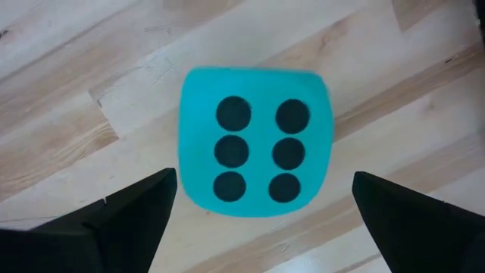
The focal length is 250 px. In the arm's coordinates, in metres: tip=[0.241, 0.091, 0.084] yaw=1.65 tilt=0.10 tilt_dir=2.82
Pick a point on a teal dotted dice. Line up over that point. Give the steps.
Teal dotted dice: pixel (254, 144)
Going straight down, the gripper lands at: (262, 165)
Offset right in the image ≈ -0.004 m
Offset up in the image ≈ 0.011 m
Image right, in the arm's axes = (cos(yaw), sin(yaw)) = (cos(1.65), sin(1.65)) = (-0.079, 0.997)
Image up, in the arm's axes = (-sin(yaw), cos(yaw)) = (-0.997, -0.079)
Move = offset right × image right + offset up × image up = -0.004 × (-0.079, 0.997) + 0.011 × (-0.997, -0.079) = (-0.011, -0.005) m
New position = tip + move = (0.241, 0.091) + (-0.011, -0.005) = (0.230, 0.086) m
Length of the move = √((-0.011)² + (-0.005)²) = 0.012 m
Already lined up (within 0.02 m)? 0.012 < 0.02, so yes
